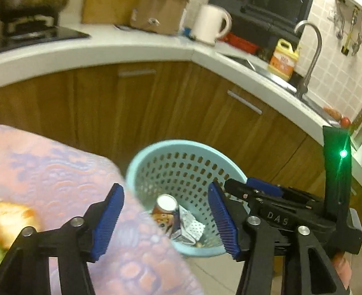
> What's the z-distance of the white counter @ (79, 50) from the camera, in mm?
306 mm
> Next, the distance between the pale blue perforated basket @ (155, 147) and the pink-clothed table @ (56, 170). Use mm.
223 mm
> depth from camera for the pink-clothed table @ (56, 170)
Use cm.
19.9 cm
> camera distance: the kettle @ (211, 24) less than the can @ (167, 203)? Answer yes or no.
no
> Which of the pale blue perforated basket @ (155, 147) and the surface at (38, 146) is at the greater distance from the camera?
the pale blue perforated basket @ (155, 147)
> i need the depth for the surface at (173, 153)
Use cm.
43.2 cm
